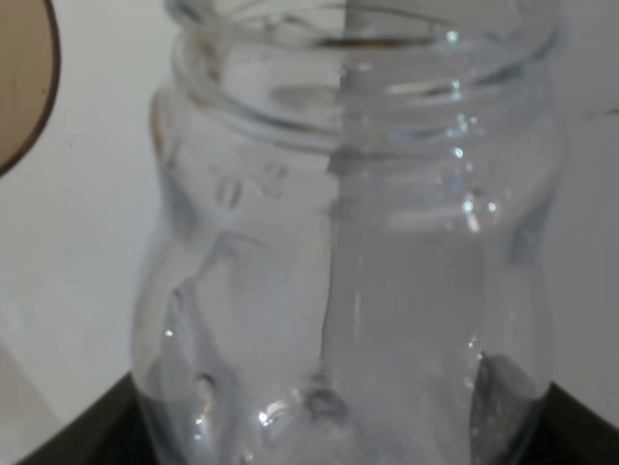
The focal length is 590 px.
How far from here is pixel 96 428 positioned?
9.5cm

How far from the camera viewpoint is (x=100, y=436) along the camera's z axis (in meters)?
0.093

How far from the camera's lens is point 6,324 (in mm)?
223

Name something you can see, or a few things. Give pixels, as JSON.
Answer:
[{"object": "bottle", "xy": [347, 242]}]

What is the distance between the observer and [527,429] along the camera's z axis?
94 mm

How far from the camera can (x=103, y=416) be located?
9.9 cm

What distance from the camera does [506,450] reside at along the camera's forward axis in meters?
0.103

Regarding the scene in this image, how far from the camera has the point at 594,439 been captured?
0.082 m

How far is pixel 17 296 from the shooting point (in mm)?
225
